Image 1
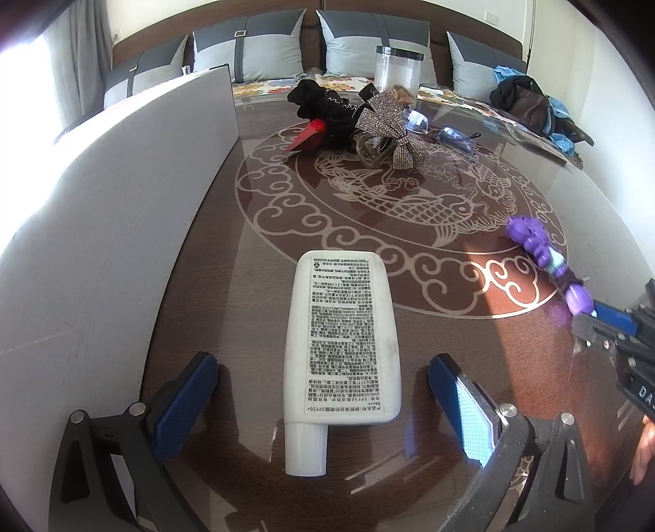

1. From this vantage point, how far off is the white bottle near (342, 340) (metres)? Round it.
0.10
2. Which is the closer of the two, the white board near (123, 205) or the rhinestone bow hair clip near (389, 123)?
white board
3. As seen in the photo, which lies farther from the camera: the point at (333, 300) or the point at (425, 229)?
point at (425, 229)
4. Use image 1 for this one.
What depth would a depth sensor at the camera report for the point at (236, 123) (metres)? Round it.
0.24
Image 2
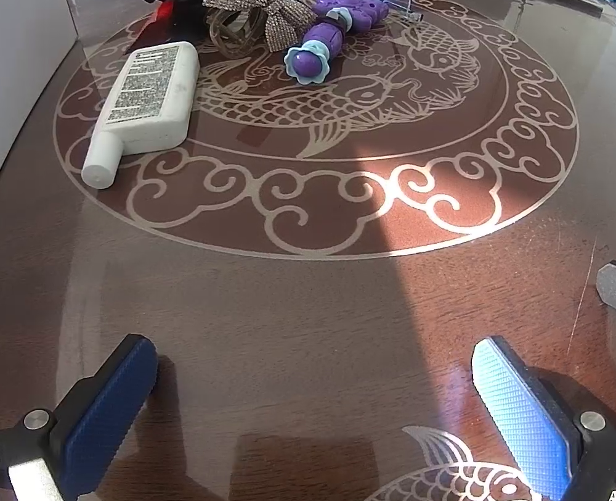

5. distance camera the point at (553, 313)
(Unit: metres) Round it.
0.12
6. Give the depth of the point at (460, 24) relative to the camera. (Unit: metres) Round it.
0.26
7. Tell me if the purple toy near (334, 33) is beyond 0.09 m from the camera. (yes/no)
yes
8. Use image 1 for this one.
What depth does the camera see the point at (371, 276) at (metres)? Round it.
0.12
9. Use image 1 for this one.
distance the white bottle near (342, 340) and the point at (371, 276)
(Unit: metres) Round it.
0.04
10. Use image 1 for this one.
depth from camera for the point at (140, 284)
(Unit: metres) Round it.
0.11
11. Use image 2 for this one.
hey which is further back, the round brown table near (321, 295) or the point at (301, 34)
point at (301, 34)
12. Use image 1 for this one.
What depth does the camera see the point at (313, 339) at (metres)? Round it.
0.10
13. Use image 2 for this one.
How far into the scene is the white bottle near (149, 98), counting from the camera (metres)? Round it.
0.17
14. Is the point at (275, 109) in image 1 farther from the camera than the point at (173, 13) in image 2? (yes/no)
yes
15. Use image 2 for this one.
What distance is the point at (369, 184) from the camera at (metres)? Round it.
0.16
